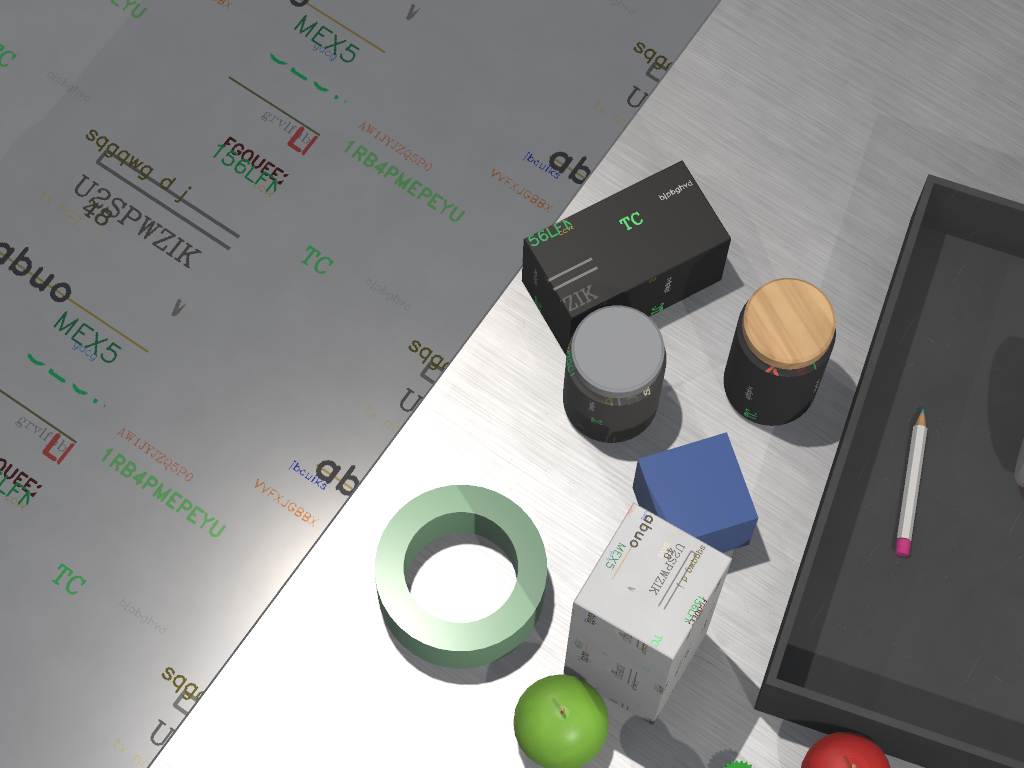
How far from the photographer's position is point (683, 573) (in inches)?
60.45

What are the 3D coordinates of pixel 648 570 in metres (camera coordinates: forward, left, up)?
(1.536, -0.083, -0.113)

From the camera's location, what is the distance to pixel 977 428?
5.781 feet

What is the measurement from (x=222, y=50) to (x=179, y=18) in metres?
0.06

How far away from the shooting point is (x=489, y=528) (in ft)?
5.60

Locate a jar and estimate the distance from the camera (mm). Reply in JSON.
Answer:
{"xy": [779, 351], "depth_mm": 1649}

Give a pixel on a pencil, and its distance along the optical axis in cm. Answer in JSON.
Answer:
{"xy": [911, 487], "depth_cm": 173.7}

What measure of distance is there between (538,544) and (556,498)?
0.07 metres

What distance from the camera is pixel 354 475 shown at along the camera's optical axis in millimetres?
2432

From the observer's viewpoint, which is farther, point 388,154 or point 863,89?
point 388,154

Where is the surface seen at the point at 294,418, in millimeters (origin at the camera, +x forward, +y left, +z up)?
(2451, 210, -33)

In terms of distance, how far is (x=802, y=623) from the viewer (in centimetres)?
171.3

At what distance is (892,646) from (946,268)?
28.1cm

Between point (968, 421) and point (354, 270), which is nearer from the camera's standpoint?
point (968, 421)

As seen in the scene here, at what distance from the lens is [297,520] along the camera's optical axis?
95.10 inches

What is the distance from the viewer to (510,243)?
8.255 ft

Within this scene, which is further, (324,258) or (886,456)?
(324,258)

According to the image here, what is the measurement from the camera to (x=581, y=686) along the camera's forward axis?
1.65 metres

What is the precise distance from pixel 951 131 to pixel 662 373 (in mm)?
323
